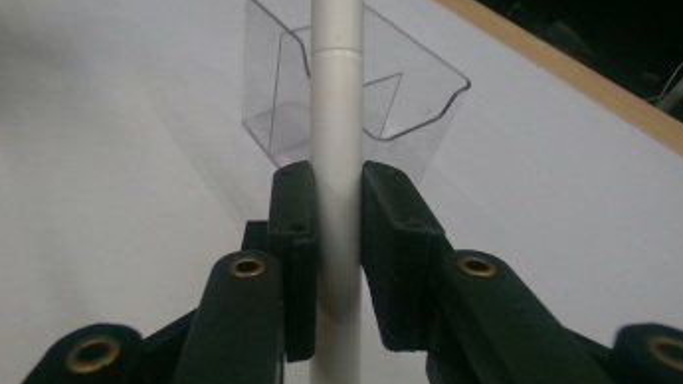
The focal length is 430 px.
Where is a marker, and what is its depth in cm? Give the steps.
Pixel: (337, 119)
Opposite edges: (313, 170), (361, 170)
Span in the image = 361 - 313 = 48 px
True span ≈ 1.0 cm
Distance = focal length × true span / span in the image = 430 × 1.0 / 48 = 9.0 cm
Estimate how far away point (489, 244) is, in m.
0.28
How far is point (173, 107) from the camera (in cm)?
32.9
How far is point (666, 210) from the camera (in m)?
0.33
